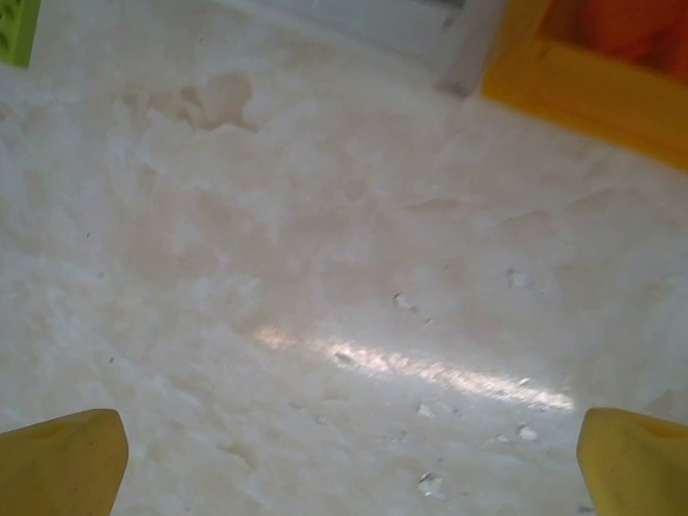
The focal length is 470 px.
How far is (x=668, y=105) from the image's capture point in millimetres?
130

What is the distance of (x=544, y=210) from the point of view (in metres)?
0.19

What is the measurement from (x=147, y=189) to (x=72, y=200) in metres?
0.06

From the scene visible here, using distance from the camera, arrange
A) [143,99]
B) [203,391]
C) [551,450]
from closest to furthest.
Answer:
1. [551,450]
2. [143,99]
3. [203,391]

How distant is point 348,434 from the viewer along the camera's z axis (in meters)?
0.24

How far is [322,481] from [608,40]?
0.785ft

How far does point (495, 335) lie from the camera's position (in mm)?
204

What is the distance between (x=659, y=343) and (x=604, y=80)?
0.11 m

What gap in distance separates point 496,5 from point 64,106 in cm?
23.3

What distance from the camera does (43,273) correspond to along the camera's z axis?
0.29 meters

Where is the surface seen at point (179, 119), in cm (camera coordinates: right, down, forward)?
(-8.2, -6.9, 23.1)

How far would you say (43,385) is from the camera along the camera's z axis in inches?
12.24

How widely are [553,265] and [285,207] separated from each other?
0.401 ft

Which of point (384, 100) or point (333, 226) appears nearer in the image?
point (384, 100)

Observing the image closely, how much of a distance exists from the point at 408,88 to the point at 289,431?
7.27 inches

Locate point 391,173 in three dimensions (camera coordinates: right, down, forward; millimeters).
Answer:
(21, -37, 203)

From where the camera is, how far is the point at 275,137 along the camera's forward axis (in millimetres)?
217

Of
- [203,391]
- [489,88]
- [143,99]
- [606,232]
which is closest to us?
[489,88]

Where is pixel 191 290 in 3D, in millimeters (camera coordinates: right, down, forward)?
(-83, 18, 252)

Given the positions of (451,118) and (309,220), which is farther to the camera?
(309,220)

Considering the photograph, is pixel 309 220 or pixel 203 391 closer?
pixel 309 220

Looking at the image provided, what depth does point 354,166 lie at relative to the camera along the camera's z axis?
0.21 metres

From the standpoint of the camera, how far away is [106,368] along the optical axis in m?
0.29
